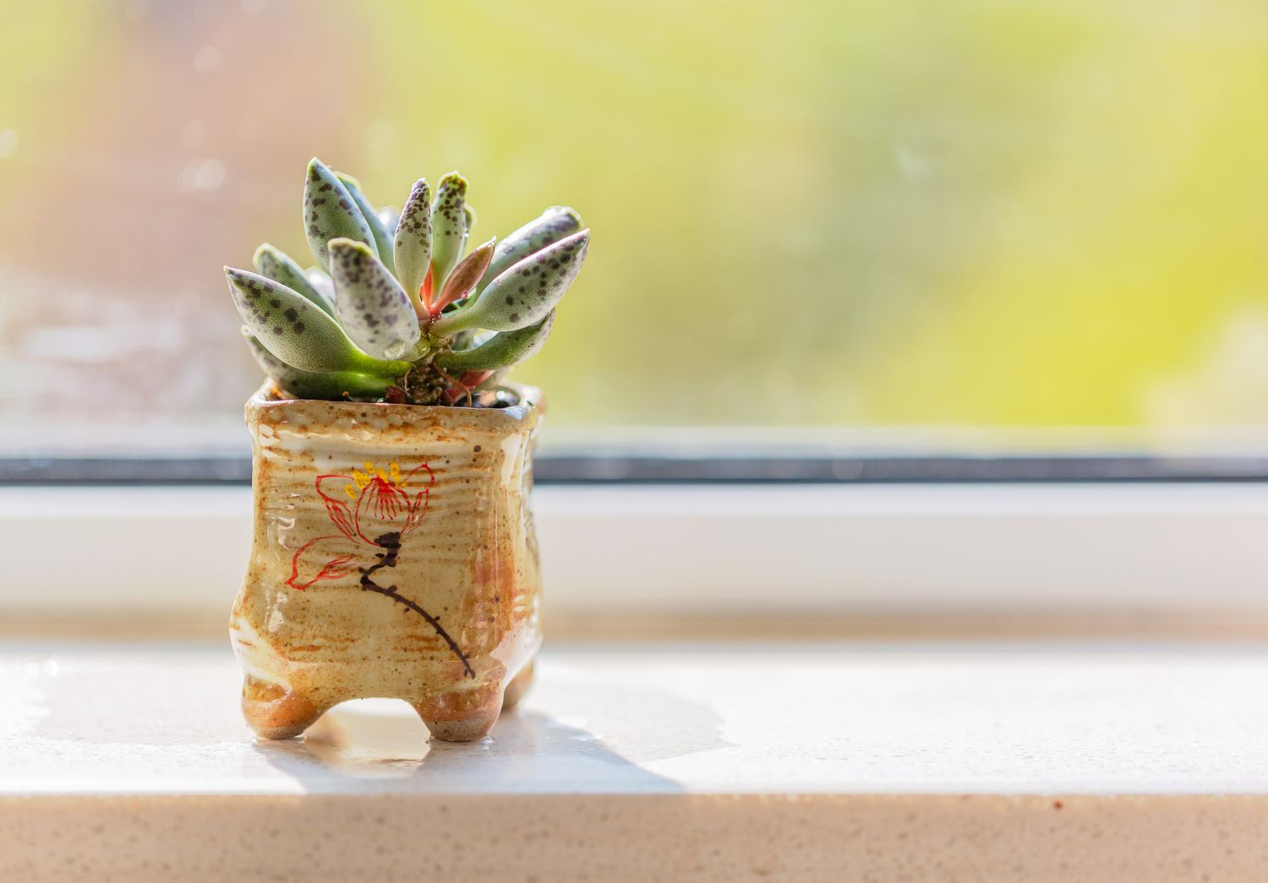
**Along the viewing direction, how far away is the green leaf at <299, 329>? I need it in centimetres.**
35.8 centimetres

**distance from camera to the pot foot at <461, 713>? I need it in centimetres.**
37.1 centimetres

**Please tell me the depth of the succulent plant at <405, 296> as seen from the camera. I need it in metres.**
0.345 metres

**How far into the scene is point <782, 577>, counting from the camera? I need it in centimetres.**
48.8 centimetres

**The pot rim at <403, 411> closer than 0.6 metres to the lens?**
yes

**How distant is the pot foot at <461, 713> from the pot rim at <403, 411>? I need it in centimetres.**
6.6 centimetres

